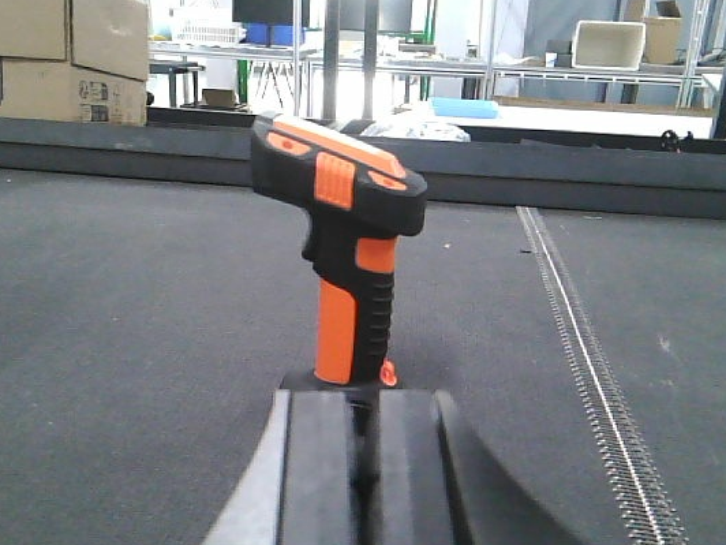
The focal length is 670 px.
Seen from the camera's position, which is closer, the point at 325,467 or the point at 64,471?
the point at 325,467

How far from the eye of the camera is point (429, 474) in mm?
96

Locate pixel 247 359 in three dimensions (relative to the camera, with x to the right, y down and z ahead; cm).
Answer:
(-8.3, 6.3, 48.7)

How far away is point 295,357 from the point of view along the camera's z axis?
49.4 cm

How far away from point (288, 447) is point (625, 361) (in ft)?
1.509

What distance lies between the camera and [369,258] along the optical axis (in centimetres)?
35.0

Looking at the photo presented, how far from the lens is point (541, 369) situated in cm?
49.2

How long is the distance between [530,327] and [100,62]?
85.7 cm

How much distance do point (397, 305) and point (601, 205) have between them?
0.448 m

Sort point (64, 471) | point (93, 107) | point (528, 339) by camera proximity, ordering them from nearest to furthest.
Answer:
point (64, 471) < point (528, 339) < point (93, 107)

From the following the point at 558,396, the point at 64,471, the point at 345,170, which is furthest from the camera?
the point at 558,396

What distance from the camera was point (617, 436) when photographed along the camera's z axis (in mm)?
415

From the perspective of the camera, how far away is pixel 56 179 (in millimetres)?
992

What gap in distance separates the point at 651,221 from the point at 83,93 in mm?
847

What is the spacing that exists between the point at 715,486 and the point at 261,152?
11.81 inches

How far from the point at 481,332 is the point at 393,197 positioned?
25.2 cm

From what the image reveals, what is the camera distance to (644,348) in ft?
1.741

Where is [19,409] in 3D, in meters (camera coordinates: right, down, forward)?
(-0.209, 0.083, 0.418)

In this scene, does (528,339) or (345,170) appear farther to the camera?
(528,339)

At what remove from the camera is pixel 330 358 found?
14.95 inches

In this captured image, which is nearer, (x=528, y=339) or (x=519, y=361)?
(x=519, y=361)

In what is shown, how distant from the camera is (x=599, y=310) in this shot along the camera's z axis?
1.967ft

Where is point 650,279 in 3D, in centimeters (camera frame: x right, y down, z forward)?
(28.6, 0.7, 68.0)
